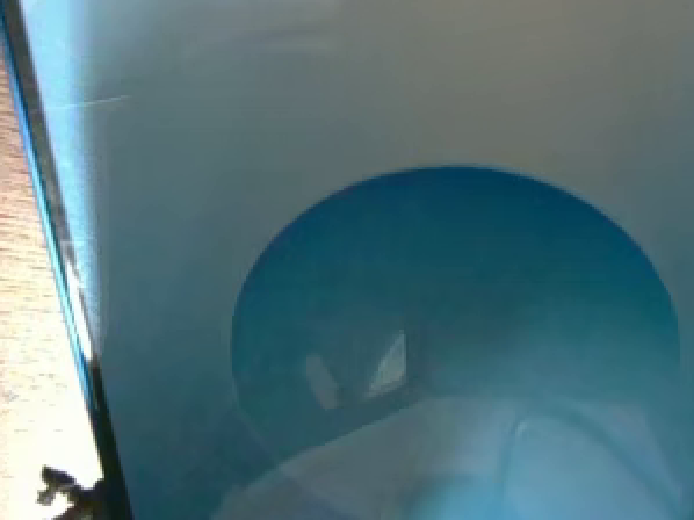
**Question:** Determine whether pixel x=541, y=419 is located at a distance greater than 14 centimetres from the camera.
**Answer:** no

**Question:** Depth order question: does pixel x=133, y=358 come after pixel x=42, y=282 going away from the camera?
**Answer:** no

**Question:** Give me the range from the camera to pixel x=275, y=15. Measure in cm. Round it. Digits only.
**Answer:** 6

